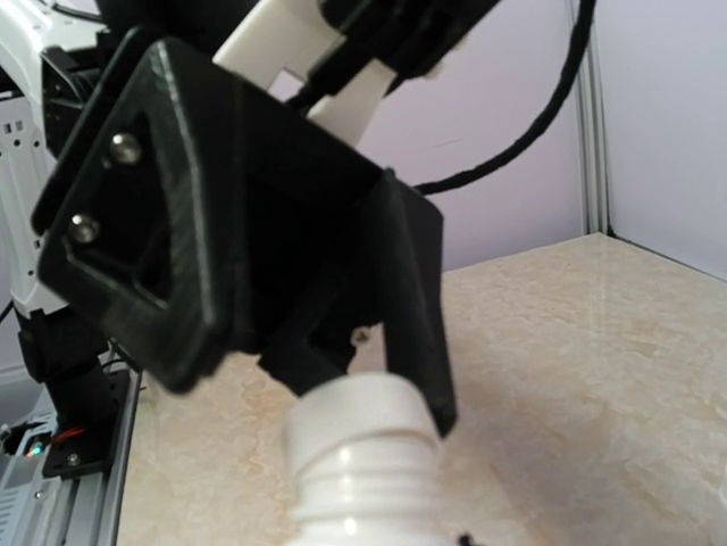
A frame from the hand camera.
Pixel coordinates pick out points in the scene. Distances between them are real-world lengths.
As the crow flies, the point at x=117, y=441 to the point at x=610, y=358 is 49.2 centimetres.
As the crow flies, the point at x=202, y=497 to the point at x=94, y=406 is 19.1 centimetres.
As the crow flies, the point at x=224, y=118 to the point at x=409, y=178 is 74.1 centimetres.
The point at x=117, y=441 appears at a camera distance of 53.4 centimetres.
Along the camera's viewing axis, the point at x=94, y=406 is 56.1 centimetres out.
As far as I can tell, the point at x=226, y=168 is 10.1 centimetres from the camera.
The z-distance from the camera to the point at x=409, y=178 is 83.8 centimetres.
